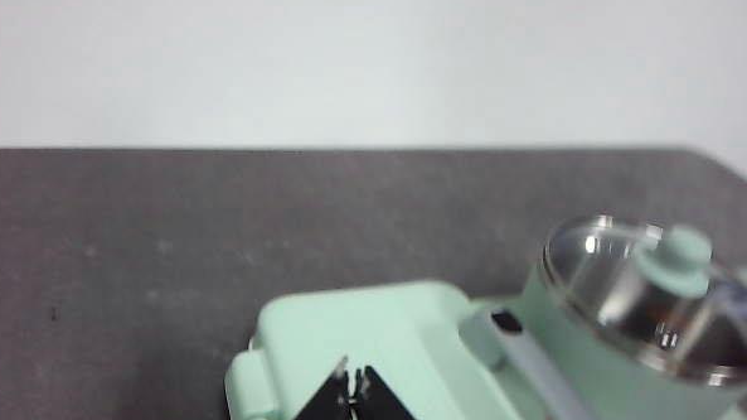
| lateral correction for the steamer located at x=629, y=362 | right |
